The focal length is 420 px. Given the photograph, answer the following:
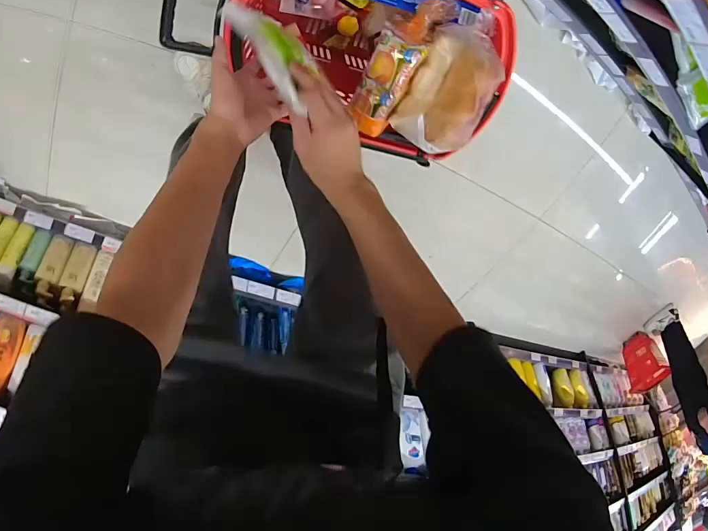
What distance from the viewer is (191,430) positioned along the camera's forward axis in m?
0.442

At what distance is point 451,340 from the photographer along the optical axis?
1.391ft

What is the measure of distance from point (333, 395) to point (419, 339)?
0.145m

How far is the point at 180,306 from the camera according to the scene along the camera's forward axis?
1.164ft

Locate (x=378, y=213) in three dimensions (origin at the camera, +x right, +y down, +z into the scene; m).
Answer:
(0.027, -0.057, 0.463)

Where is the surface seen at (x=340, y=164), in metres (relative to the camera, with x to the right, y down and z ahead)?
(-0.013, -0.106, 0.437)

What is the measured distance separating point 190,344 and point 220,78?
1.078 ft

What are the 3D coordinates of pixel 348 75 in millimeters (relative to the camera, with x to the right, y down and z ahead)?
(1, -403, 836)

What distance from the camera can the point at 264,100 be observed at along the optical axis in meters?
0.489

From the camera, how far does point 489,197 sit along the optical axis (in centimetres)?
147.2

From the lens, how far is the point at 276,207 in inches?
58.32

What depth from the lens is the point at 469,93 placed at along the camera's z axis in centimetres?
56.8

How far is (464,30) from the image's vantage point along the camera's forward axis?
54.5 centimetres

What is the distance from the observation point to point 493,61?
557 millimetres
